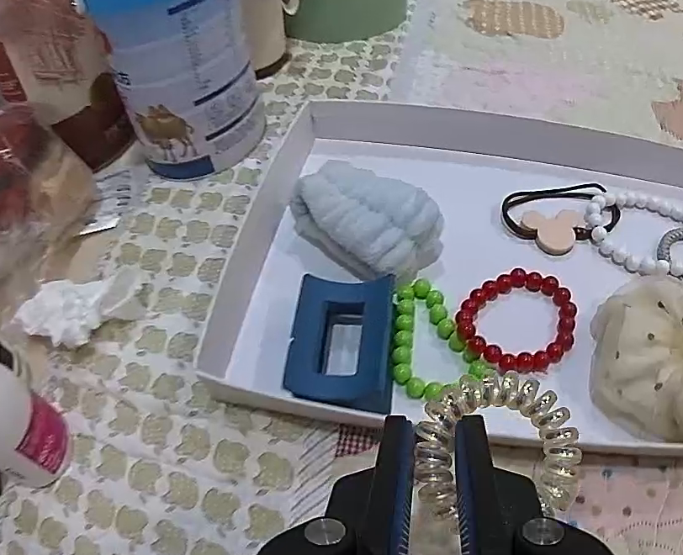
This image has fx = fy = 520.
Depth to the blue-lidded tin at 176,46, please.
Roughly 28.1 cm.
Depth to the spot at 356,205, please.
Roughly 27.6 cm.
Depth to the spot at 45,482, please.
Roughly 23.6 cm.
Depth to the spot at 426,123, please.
Roughly 33.9 cm.
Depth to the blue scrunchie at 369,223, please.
Roughly 26.9 cm.
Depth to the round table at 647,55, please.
Roughly 42.5 cm.
